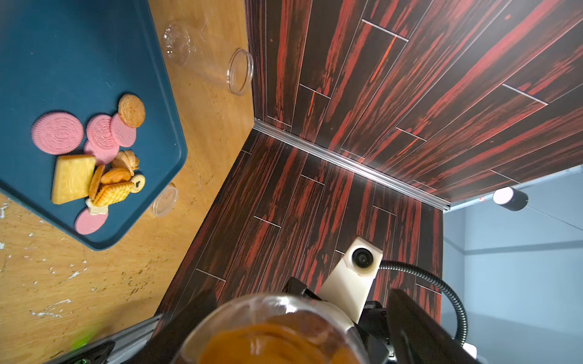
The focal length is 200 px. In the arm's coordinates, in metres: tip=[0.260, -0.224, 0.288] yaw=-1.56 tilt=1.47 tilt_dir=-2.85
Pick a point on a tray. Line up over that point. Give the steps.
Tray: pixel (82, 53)
Spot straight below the gripper: left of the picture
Gap right in the picture ≈ 0.066 m
Gap up in the picture ≈ -0.146 m
Picture right, in the arm's axes = (cos(yaw), sin(yaw)) = (cos(-1.56), sin(-1.56)) = (0.011, -1.000)
Picture up, in the arm's axes = (-sin(yaw), cos(yaw)) = (1.000, 0.011)
Move = gap right * picture right + gap up * picture up = 0.066 * (0.011, -1.000) + (-0.146) * (1.000, 0.011) = (-0.145, -0.068) m
Target = tip + move = (0.260, -0.224) + (-0.145, -0.068) = (0.115, -0.292) m
Distance to move = sqrt((-0.145)^2 + (-0.068)^2) = 0.160 m
Lined up before the move (within 0.02 m)? 0.160 >= 0.02, so no
